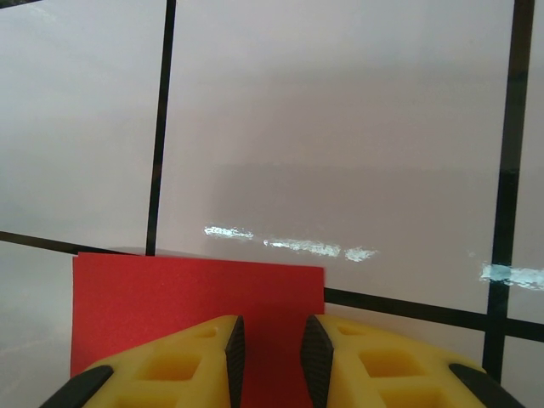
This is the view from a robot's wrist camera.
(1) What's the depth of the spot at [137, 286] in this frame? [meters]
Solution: 0.112
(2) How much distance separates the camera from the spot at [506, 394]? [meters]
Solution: 0.054
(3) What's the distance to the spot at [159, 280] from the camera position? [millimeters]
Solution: 108
